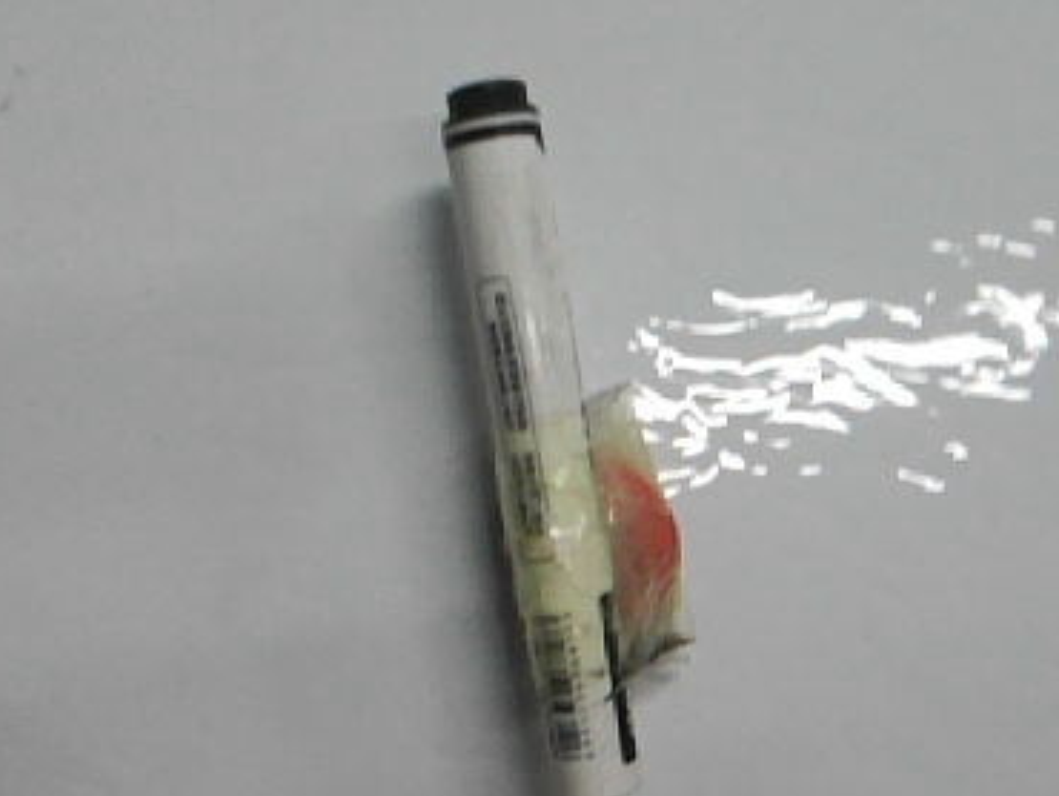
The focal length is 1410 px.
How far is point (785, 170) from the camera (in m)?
0.234
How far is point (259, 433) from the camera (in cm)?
23.4
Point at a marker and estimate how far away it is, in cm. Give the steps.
Pixel: (548, 491)
Opposite edges: (504, 522), (603, 505)
Size in the image = sqrt((603 - 504)^2 + (522 - 505)^2) = 100 px
Physical size: about 1.6 cm
Distance from the camera = focal length * physical size / size in the image = 1410 * 1.6 / 100 = 22.6 cm
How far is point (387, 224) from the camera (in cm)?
23.1
